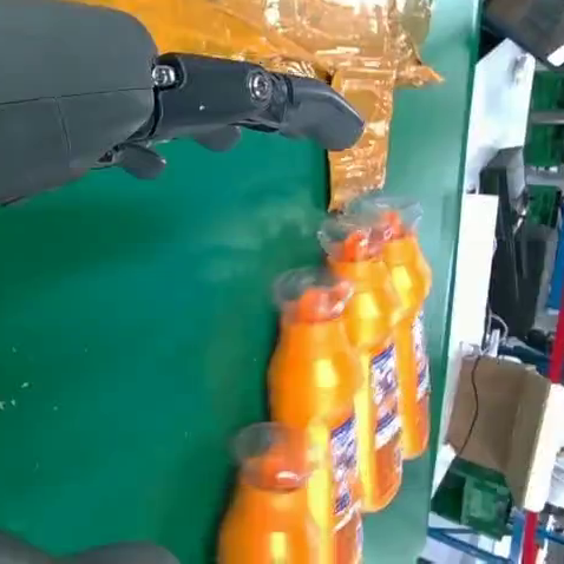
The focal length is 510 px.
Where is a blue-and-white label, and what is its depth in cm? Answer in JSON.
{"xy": [345, 433], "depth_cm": 41.4}
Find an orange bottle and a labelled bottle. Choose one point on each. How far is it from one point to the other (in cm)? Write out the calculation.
Orange bottle: at (316, 374), depth ≈ 37.8 cm
Labelled bottle: at (379, 210), depth ≈ 45.9 cm
Difference in the image plane ≈ 15.2 cm
Depth difference = 45.9 - 37.8 = 8.1 cm
Distance = √(difference in the image plane² + depth difference²) = √(15.2² + 8.1²) = 17.2 cm
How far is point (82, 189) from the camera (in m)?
0.24
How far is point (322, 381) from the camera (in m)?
0.38
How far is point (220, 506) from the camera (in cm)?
37.9
